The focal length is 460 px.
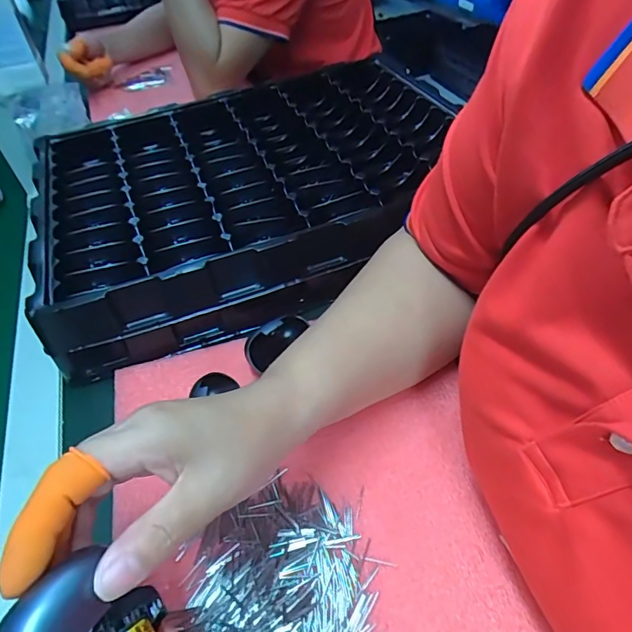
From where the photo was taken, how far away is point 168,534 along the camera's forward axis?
0.199 meters

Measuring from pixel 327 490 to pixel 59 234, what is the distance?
325mm

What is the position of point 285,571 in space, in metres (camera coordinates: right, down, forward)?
(-0.018, 0.149, 0.271)

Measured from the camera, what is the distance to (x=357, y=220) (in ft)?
1.291

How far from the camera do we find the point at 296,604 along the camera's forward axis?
25.7 centimetres

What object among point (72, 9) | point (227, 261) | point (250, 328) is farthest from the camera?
point (72, 9)

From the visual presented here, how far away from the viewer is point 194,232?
1.370 ft

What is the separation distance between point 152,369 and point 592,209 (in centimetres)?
32.5

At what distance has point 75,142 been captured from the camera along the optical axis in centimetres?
54.6

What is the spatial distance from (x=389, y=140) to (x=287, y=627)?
462 millimetres

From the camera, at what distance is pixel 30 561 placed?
187 mm

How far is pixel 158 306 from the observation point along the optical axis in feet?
1.220

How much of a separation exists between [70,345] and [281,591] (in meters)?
0.238

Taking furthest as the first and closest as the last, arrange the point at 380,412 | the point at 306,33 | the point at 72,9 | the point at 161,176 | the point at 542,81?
1. the point at 72,9
2. the point at 306,33
3. the point at 161,176
4. the point at 380,412
5. the point at 542,81

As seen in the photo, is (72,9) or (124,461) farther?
(72,9)

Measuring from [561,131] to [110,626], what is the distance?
0.279m

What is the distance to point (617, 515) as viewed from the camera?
0.181 meters

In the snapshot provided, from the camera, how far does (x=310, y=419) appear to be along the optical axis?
0.873ft

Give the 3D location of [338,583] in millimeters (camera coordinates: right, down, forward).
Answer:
(13, 152, 265)

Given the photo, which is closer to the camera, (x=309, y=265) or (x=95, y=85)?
(x=309, y=265)

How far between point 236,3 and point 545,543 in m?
0.766

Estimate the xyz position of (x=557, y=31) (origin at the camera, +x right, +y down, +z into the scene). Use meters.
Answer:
(0.097, -0.114, 0.186)

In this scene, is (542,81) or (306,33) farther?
(306,33)
